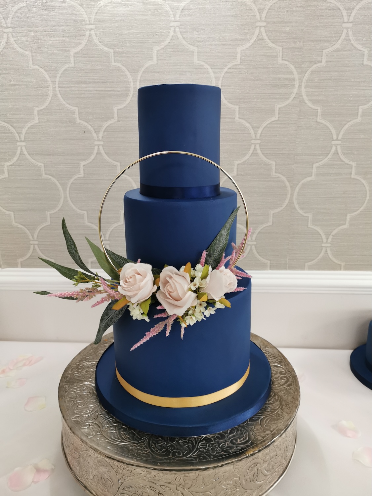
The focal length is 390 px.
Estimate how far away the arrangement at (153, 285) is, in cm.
48.2
